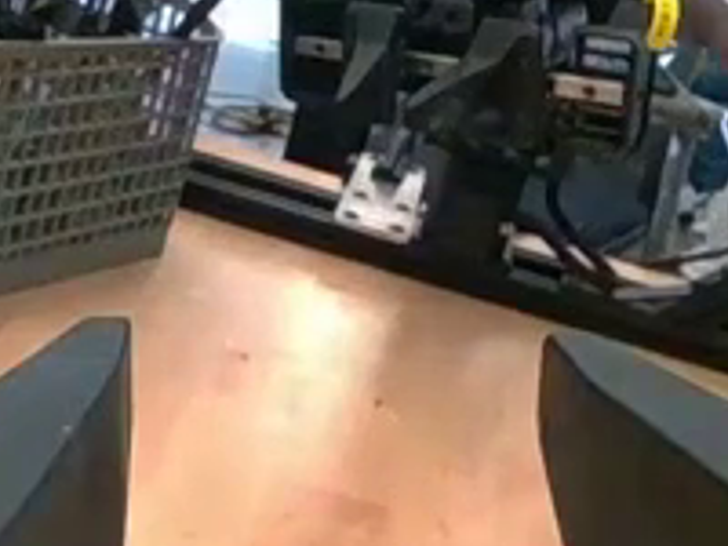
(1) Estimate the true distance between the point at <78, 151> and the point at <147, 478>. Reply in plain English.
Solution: The actual distance between the point at <78, 151> and the point at <147, 478> is close to 18.4 cm.
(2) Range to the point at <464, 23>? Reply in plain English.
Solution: The point at <464, 23> is at a depth of 58.1 cm.
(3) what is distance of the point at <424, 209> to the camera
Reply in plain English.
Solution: Relative to the camera, the point at <424, 209> sits at a depth of 77.0 cm.
